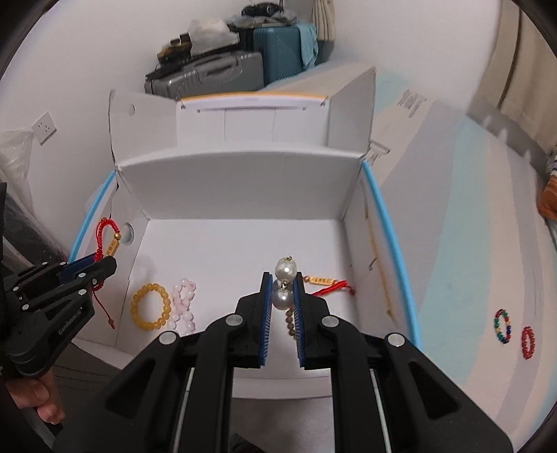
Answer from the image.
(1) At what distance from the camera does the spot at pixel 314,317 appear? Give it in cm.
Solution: I'd say 8.0 centimetres.
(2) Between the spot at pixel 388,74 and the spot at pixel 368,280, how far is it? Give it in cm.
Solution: I'd say 109.8 centimetres.
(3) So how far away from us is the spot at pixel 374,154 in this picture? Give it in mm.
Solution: 445 millimetres.
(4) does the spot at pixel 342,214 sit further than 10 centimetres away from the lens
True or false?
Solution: True
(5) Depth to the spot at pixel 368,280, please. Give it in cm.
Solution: Around 21.5 centimetres.
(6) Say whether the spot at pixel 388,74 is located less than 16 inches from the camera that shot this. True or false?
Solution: False
